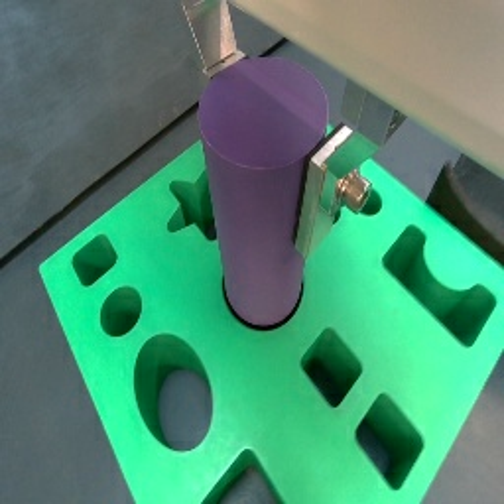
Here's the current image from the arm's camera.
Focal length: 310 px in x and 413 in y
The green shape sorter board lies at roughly 18.0 centimeters from the camera.
